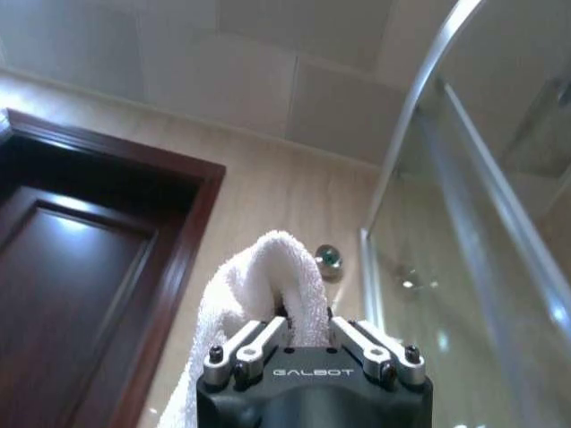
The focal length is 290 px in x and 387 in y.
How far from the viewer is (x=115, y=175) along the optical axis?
105.3 cm

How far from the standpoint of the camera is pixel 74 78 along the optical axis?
1228 mm

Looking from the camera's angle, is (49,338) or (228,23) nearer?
(49,338)

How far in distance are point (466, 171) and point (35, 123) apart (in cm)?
136.1

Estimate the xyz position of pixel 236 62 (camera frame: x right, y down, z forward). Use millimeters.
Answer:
(-187, -433, 1113)

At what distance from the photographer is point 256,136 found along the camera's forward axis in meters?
1.26

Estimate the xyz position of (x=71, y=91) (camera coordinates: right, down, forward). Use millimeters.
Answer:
(-912, -390, 1246)

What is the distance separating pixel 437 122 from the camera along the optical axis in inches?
25.76

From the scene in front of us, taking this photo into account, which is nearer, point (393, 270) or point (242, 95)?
point (393, 270)

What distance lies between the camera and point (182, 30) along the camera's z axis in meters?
1.08

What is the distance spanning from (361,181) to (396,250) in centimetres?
40.4

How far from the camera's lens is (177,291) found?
78.1 cm

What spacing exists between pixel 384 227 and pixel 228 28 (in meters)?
0.76

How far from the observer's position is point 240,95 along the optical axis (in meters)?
1.18

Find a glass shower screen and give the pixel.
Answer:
[446, 178]

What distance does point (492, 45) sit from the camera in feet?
3.00

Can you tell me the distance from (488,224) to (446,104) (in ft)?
1.00

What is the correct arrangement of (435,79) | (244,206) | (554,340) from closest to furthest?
(554,340) → (435,79) → (244,206)
